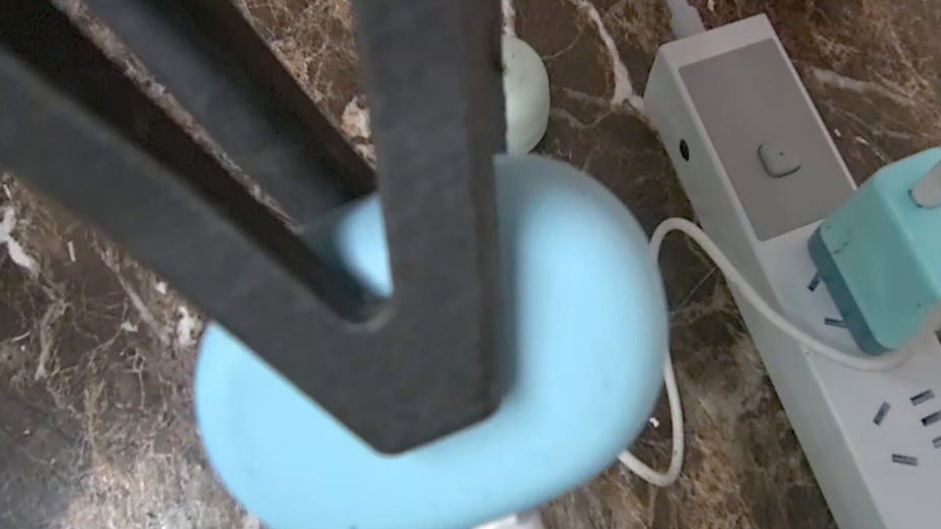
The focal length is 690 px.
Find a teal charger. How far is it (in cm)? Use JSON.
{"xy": [899, 253], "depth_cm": 18.0}
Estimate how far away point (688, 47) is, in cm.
24.1
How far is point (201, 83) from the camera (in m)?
0.094
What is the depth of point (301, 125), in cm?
9.8
